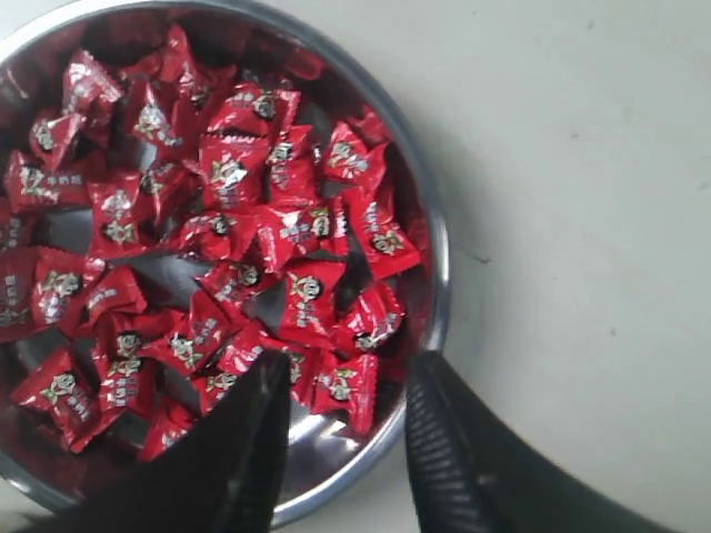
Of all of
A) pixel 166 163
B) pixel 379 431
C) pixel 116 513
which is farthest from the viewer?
pixel 166 163

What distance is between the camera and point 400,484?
26.2 cm

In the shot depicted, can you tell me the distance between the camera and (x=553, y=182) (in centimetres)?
25.6

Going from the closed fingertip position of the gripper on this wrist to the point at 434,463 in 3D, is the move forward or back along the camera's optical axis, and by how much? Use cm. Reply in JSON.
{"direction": "back", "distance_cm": 2.9}

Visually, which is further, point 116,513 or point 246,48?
point 246,48

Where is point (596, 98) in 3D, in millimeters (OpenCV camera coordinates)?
(112, -67, 255)

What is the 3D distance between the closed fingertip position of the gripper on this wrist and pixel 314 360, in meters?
0.131

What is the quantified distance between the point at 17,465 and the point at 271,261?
0.137 meters

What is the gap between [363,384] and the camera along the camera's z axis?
0.229 metres

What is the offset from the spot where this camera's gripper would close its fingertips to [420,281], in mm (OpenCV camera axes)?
(29, -16, 114)

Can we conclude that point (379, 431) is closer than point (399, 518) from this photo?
Yes

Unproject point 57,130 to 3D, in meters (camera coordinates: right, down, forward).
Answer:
(-0.124, -0.047, 0.232)

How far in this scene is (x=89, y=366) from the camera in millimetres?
264

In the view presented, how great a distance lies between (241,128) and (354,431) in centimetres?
14.0

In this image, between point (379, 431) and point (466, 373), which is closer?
point (379, 431)

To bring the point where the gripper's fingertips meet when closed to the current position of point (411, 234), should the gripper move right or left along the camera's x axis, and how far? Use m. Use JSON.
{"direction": "right", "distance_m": 0.026}

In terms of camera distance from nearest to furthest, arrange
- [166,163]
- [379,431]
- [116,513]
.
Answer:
[116,513]
[379,431]
[166,163]

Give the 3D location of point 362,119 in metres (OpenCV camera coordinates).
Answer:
(0.004, -0.053, 0.236)

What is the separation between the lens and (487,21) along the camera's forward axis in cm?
25.8

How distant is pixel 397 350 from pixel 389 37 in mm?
146

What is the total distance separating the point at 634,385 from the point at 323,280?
0.152 meters

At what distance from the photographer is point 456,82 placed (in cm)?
25.8

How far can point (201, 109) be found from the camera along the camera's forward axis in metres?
0.242

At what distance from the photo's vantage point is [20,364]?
25.9 centimetres

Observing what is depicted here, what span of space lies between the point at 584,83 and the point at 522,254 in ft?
0.276

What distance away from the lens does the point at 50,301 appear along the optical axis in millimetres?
248

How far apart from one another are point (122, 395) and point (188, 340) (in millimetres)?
38
